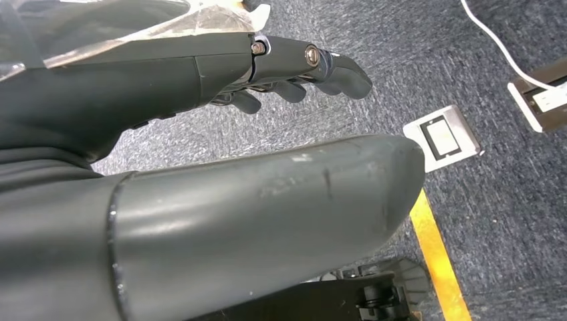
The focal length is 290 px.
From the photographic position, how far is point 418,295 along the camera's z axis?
1.822ft
